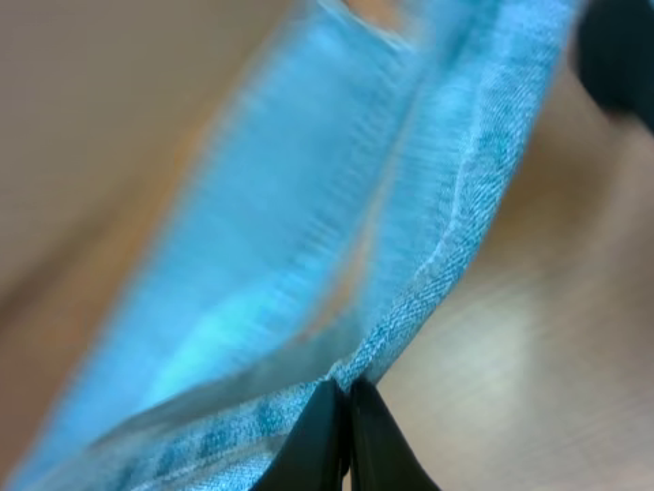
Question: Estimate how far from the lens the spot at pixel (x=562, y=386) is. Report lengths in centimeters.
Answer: 26.3 cm.

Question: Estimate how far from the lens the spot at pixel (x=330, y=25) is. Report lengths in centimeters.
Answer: 33.2 cm.

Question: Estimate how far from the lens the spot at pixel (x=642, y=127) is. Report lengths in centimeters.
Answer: 24.0 cm.

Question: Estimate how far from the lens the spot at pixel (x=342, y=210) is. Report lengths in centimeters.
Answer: 33.2 cm.

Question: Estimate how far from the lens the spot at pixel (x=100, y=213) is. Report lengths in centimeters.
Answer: 44.7 cm.

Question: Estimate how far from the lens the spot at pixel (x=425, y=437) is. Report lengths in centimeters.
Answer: 30.4 cm.

